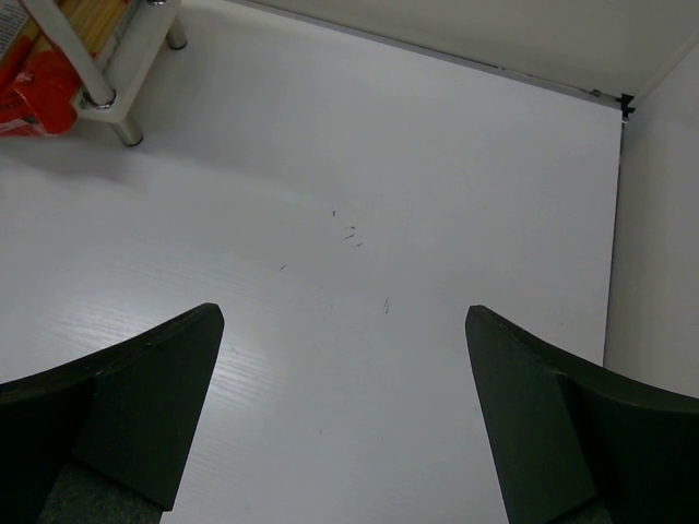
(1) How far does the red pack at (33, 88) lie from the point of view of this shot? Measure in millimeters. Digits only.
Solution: 392
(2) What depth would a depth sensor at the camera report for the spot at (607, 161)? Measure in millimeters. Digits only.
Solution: 554
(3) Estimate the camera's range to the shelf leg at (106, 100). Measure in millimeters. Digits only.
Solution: 440
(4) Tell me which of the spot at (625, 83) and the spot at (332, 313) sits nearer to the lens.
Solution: spot at (332, 313)
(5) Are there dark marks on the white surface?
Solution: Yes, a few small ones.
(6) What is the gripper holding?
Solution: Nothing, it's empty.
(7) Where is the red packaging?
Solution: The red packaging is next to the white rack's leg, in the top left corner.
